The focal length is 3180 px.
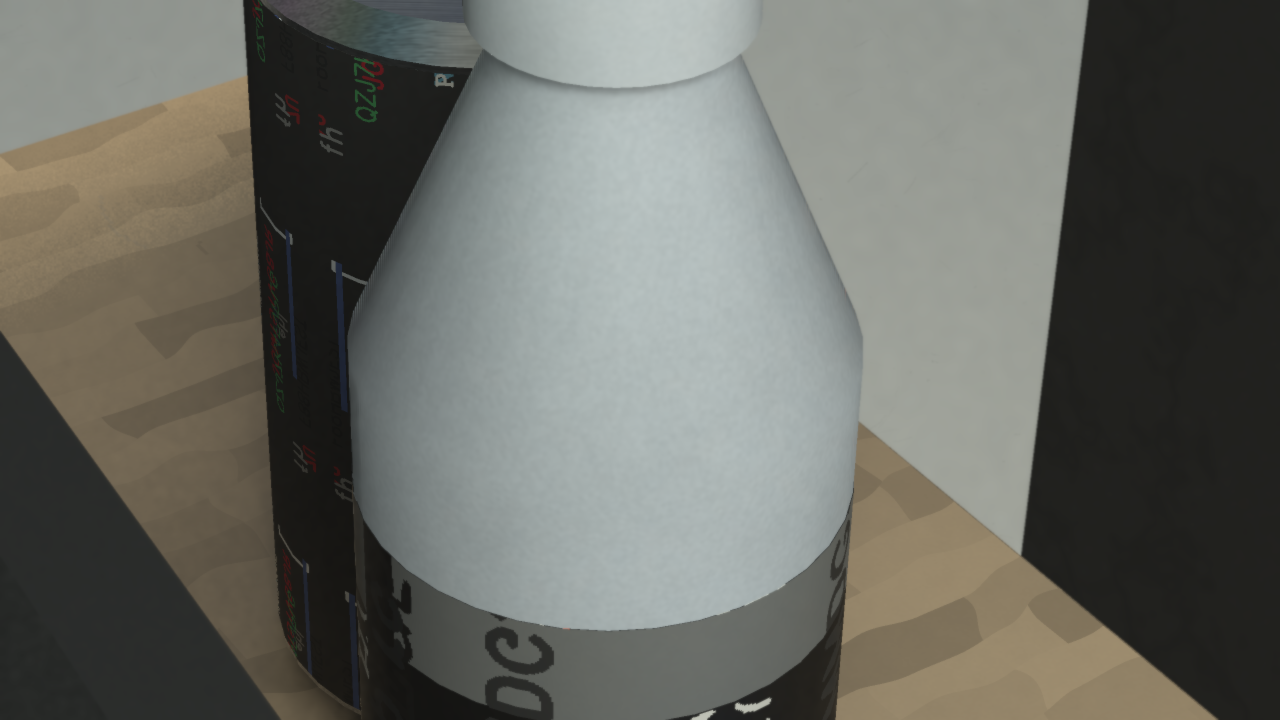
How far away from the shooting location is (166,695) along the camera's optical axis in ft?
0.74

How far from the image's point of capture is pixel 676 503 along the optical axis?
0.32 metres

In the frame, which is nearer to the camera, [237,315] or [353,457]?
[353,457]

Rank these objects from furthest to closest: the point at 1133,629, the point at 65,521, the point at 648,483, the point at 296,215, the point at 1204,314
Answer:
the point at 1133,629 → the point at 1204,314 → the point at 296,215 → the point at 648,483 → the point at 65,521

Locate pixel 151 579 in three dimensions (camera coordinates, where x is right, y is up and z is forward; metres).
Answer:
(-0.036, -0.016, 0.235)

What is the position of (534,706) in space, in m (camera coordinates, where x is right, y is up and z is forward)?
(-0.011, -0.037, 0.337)

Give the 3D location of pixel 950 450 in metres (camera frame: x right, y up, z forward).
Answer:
(0.167, -0.049, 1.709)

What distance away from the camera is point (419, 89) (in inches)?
15.63

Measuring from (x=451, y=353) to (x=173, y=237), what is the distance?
0.26 meters

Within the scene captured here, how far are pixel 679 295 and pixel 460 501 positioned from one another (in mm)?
32

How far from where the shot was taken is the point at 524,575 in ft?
1.07

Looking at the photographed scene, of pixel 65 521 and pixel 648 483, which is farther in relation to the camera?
pixel 648 483

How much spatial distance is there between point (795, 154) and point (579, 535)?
1.63m

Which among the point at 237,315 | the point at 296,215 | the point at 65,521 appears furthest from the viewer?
the point at 237,315

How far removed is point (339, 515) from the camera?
1.462 ft

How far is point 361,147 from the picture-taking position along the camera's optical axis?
40.5 cm

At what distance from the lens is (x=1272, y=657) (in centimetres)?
79.6

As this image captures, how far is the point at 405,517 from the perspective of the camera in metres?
0.33

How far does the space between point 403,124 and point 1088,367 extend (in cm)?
44.6

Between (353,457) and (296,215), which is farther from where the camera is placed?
(296,215)

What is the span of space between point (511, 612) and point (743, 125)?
0.06 metres

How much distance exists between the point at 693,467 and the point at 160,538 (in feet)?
0.66

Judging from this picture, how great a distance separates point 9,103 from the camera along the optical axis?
197.0cm
